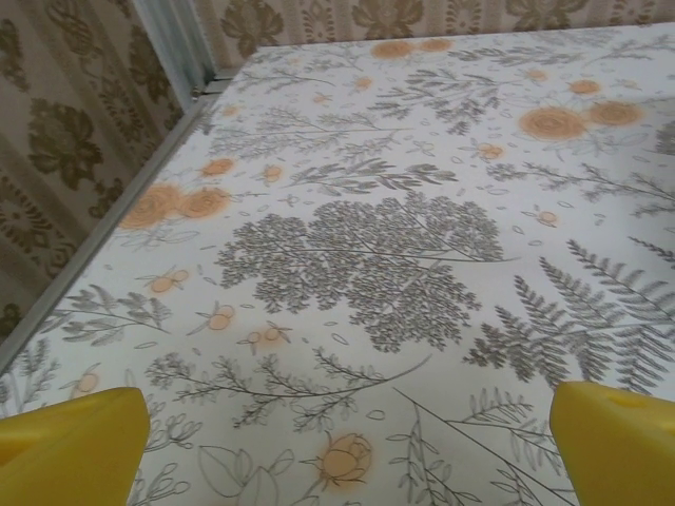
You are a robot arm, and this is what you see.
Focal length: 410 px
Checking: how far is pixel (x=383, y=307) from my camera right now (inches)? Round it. Along the camera's viewing axis, pixel (x=383, y=307) is 8 in out.
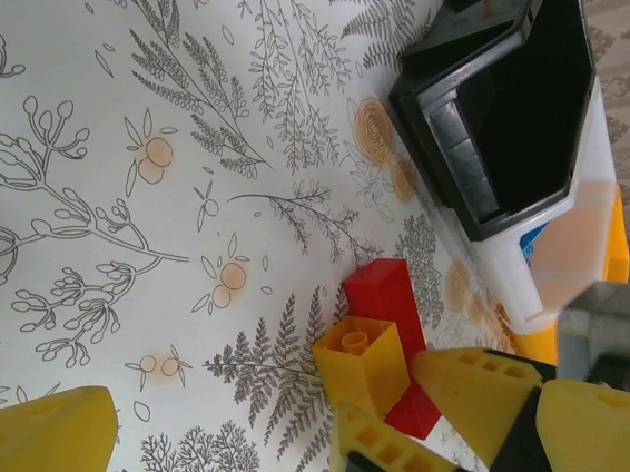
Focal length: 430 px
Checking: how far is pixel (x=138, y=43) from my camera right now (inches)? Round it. Along the camera's viewing axis, pixel (x=138, y=43) is 6 in out.
